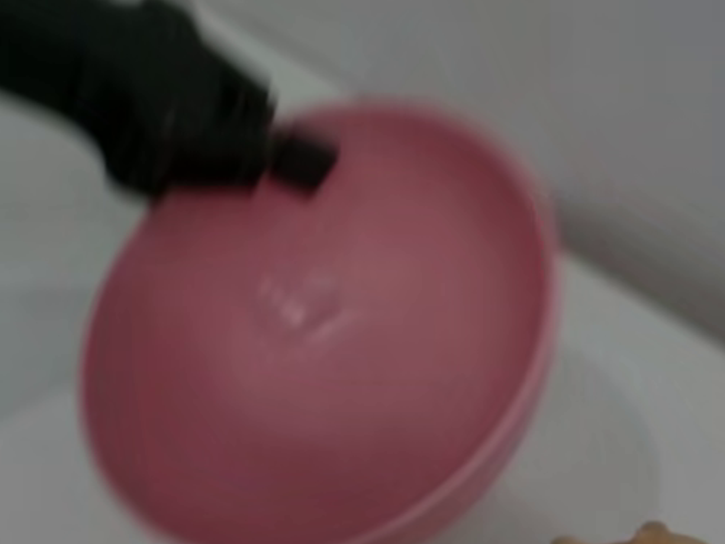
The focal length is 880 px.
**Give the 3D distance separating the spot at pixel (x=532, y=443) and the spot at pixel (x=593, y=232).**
Somewhere around 134 millimeters.

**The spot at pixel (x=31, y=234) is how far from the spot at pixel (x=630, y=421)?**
I get 327 millimeters.

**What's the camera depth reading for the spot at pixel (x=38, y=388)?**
405 millimeters or so.

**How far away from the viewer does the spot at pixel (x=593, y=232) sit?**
About 454 millimeters from the camera.

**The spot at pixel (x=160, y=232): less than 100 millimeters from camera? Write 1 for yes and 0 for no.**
0

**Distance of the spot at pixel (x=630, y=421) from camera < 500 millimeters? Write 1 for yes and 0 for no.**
1

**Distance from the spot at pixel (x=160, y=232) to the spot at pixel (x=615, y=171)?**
About 221 millimeters apart.

